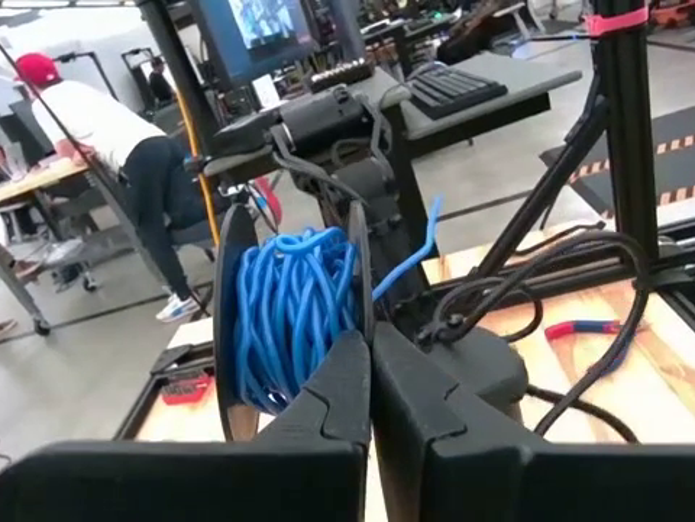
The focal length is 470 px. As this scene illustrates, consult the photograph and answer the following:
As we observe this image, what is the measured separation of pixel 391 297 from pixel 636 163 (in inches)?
15.06

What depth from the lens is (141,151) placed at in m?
2.243

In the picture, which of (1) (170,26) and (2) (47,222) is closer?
(1) (170,26)

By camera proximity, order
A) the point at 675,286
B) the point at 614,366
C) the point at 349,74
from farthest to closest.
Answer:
the point at 349,74 > the point at 675,286 > the point at 614,366

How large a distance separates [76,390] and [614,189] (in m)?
2.724

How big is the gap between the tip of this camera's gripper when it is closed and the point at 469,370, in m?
0.189

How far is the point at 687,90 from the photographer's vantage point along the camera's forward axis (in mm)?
2964

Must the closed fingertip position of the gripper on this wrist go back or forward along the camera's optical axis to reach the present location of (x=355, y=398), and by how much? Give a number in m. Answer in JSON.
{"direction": "back", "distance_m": 0.041}

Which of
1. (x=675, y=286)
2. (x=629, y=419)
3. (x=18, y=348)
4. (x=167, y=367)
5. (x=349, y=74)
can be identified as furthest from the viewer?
(x=18, y=348)

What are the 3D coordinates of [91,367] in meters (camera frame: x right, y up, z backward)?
(-1.481, -0.616, -2.637)

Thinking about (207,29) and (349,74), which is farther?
(349,74)

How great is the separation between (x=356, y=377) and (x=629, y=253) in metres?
0.627

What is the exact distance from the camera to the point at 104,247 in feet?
11.107

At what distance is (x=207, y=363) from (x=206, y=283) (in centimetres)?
219.3

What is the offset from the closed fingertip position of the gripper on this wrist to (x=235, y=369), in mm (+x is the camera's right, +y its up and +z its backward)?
(-34, -7, -8)

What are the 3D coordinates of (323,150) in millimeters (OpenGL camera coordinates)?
(-20, 91, -387)

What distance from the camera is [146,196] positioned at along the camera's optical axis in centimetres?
232.4

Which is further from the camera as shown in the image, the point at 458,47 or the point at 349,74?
the point at 458,47

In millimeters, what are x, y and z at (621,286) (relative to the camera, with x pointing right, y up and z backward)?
(351, -33, -613)

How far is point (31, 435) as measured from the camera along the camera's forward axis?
223.9 centimetres

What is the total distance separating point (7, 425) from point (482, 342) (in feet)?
9.631

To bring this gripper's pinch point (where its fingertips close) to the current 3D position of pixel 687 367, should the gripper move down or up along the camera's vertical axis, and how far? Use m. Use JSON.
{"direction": "down", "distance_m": 0.087}

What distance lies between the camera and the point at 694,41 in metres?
3.645

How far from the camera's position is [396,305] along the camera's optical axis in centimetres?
35.5

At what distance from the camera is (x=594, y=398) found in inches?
19.10

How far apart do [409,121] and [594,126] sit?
1.776 ft

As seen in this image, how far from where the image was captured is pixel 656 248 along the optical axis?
0.595m
